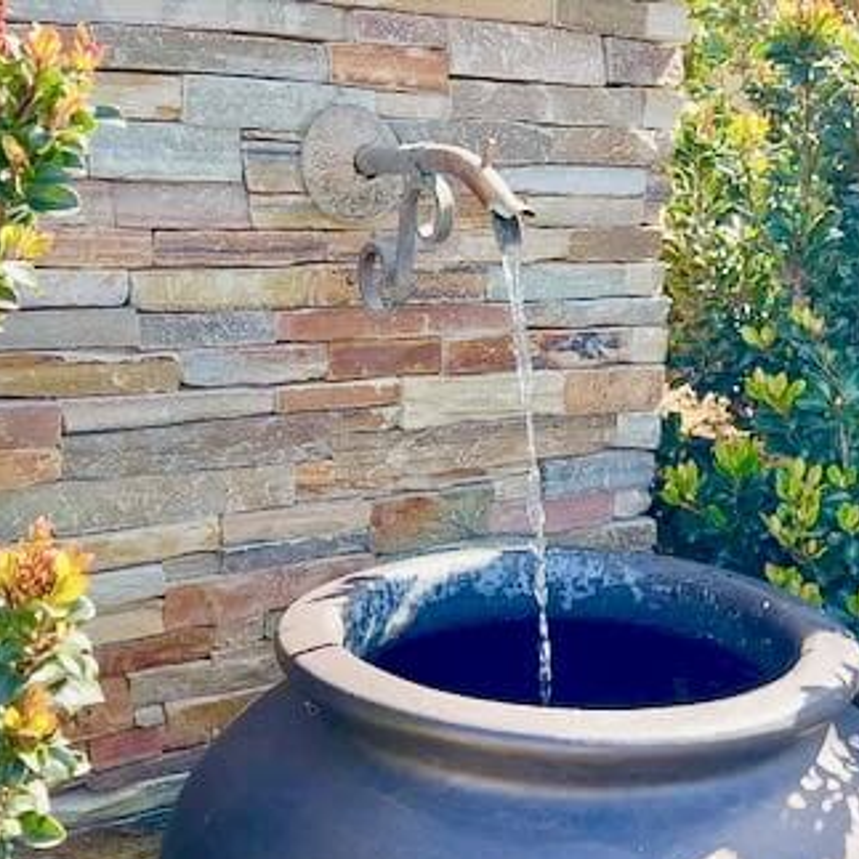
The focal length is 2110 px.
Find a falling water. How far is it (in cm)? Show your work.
Location: (533, 469)
Endpoints: (511, 219), (549, 703)
Span in pixels = sqrt((549 - 511)**2 + (703 - 219)**2) = 485 px
Real span ~ 44.5 cm
Depth = focal length * real span / span in pixels = 2110 * 44.5 / 485 = 193.6 cm
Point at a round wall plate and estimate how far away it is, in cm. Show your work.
Location: (339, 166)
Endpoints: (328, 107), (365, 219)
Span in pixels = sqrt((365 - 328)**2 + (219 - 107)**2) = 118 px
Real span ~ 11.1 cm
Depth = focal length * real span / span in pixels = 2110 * 11.1 / 118 = 198.5 cm
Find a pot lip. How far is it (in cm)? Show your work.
Location: (575, 727)
Endpoints: (283, 663), (857, 690)
Span in pixels = sqrt((857 - 283)**2 + (690 - 663)**2) = 575 px
Real span ~ 44.9 cm
Depth = focal length * real span / span in pixels = 2110 * 44.9 / 575 = 164.8 cm
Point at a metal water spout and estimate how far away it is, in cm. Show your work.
Location: (397, 184)
Endpoints: (301, 150), (517, 245)
Span in pixels = sqrt((517 - 301)**2 + (245 - 150)**2) = 236 px
Real span ~ 22.0 cm
Depth = focal length * real span / span in pixels = 2110 * 22.0 / 236 = 196.7 cm
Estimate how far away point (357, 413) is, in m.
2.06
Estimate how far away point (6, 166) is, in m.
1.50
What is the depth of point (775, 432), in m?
2.31
